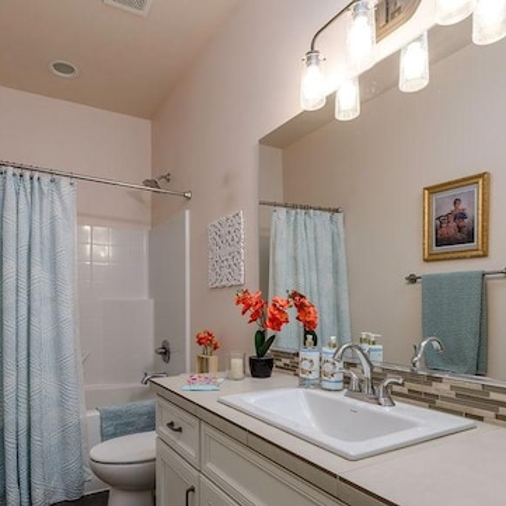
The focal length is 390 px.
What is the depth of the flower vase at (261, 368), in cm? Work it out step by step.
Edges: (248, 367), (273, 367)
Actual size ≈ 10.5 cm
Size in the image = 273 - 248 = 25 px
Depth = focal length × actual size / size in the image = 390 × 10.5 / 25 = 163.8 cm
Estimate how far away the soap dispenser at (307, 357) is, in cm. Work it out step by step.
Edges: (309, 332), (309, 387)
Actual size ≈ 19.9 cm
Size in the image = 387 - 332 = 55 px
Depth = focal length × actual size / size in the image = 390 × 19.9 / 55 = 141.1 cm
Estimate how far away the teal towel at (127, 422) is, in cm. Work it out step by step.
Edges: (99, 424), (155, 414)
Actual size ≈ 33.8 cm
Size in the image = √((155 - 99)² + (424 - 414)²) = 57 px
Depth = focal length × actual size / size in the image = 390 × 33.8 / 57 = 231.3 cm
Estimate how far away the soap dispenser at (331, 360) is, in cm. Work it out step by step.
Edges: (332, 335), (332, 391)
Actual size ≈ 19.0 cm
Size in the image = 391 - 335 = 56 px
Depth = focal length × actual size / size in the image = 390 × 19.0 / 56 = 132.3 cm
